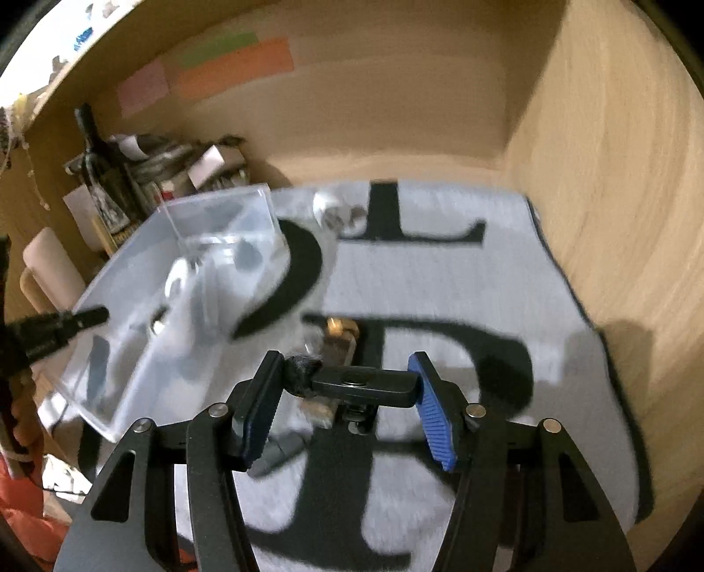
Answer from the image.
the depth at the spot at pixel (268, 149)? 39.9 centimetres.
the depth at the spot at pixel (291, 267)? 27.7 centimetres.
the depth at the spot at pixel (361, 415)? 11.1 centimetres.
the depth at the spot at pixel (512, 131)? 28.8 centimetres.
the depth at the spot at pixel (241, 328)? 22.7 centimetres.
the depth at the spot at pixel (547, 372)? 15.4 centimetres.
